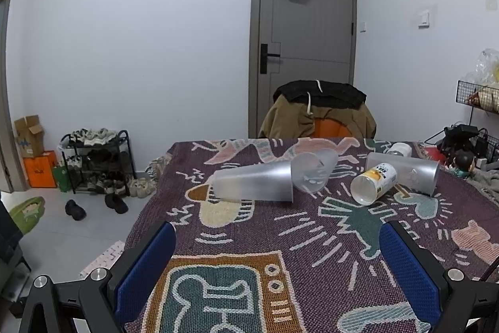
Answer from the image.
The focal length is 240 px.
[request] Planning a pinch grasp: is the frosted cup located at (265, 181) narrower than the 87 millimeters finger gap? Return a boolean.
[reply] true
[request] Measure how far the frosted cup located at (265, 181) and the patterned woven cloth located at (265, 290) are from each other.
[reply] 208 millimeters
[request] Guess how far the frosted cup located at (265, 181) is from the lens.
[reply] 441 millimeters
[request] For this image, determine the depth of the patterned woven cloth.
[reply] 271 millimeters
